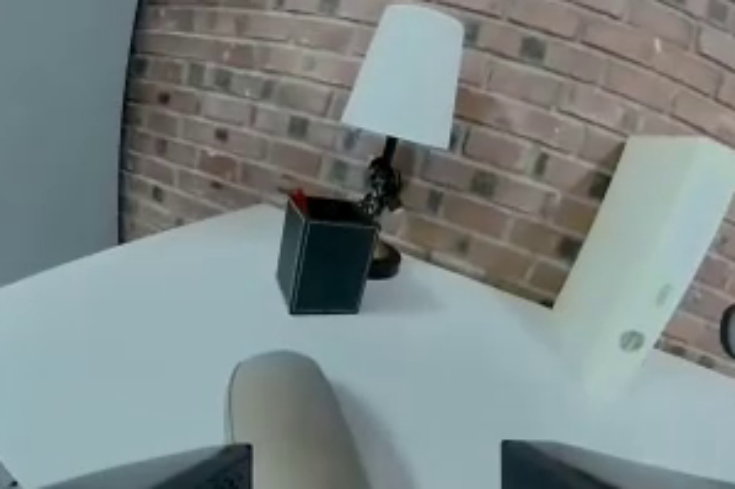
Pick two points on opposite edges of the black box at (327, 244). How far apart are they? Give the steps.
Actual span ≈ 13.8 cm
Edge pixels: (318, 312), (334, 200)
Apparent span = √((334 - 318)² + (312 - 200)²) = 113 px
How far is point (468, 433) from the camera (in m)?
0.320
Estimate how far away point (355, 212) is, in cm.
44.8
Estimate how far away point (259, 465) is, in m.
0.187
